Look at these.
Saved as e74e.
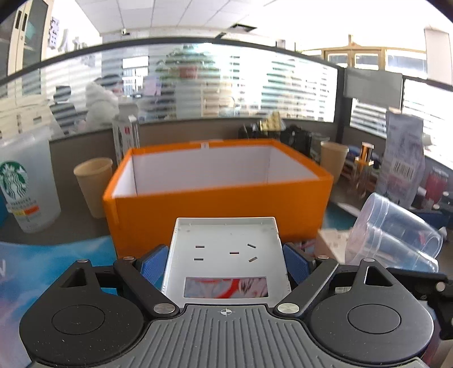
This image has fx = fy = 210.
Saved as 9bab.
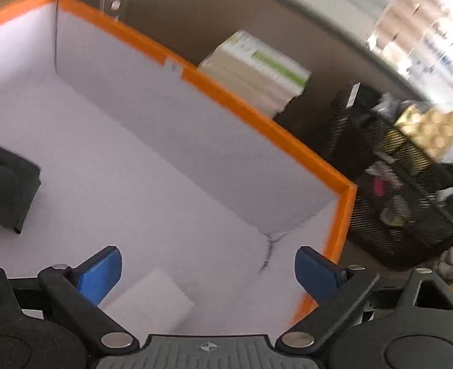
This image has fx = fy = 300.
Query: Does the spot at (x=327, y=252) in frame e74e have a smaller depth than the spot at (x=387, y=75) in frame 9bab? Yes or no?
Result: Yes
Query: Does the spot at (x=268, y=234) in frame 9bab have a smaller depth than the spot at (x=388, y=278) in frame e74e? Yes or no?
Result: No
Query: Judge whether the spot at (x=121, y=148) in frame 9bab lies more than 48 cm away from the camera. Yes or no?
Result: No
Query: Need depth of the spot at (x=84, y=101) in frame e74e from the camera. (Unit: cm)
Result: 38.9 cm
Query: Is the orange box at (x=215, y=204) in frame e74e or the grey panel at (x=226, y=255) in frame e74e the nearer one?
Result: The grey panel
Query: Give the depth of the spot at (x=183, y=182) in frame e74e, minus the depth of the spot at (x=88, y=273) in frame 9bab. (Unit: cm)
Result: 32.0 cm
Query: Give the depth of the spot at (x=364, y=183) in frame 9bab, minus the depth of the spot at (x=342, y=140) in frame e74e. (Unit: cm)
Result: -41.6 cm
